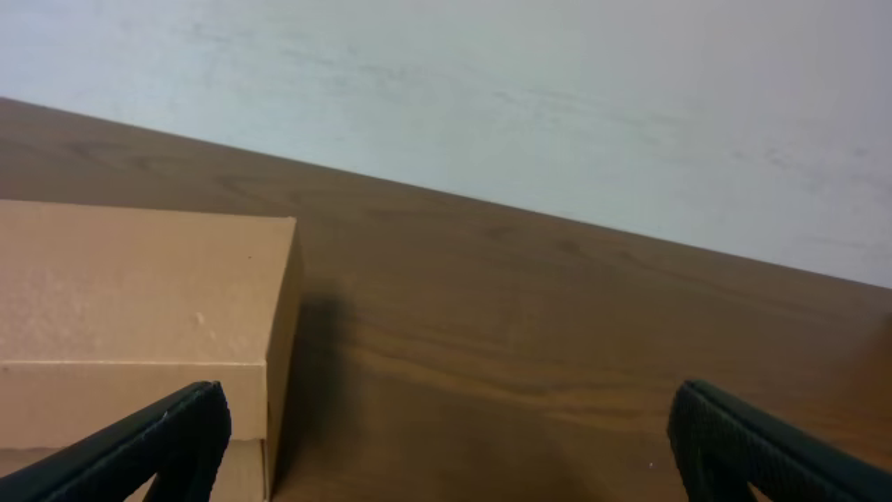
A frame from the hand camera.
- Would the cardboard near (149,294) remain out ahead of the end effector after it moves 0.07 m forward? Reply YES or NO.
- YES
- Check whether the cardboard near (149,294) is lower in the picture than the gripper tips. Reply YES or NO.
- NO
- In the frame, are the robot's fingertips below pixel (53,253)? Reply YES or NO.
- YES
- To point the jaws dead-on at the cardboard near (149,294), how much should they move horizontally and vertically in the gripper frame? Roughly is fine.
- Left 0.14 m, down 0.03 m
